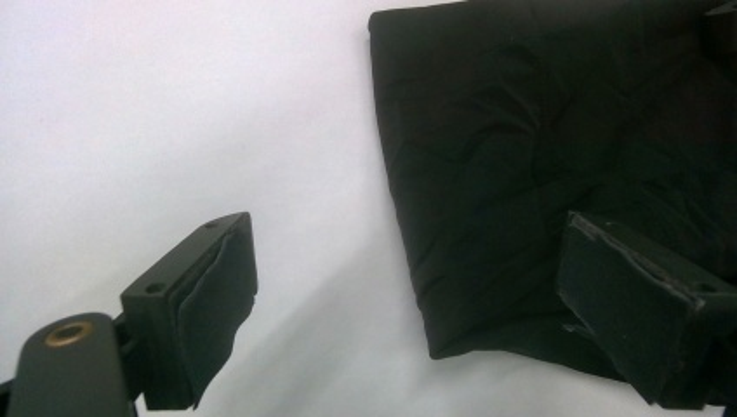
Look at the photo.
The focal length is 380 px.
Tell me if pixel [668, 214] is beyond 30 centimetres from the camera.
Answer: no
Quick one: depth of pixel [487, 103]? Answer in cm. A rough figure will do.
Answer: Around 19 centimetres.
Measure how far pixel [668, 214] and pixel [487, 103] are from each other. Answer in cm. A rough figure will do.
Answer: It's about 10 centimetres.
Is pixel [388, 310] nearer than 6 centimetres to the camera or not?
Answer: no
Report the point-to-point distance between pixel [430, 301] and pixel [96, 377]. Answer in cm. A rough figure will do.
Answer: That's roughly 11 centimetres.
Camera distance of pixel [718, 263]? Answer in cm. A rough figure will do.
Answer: I'd say 17 centimetres.
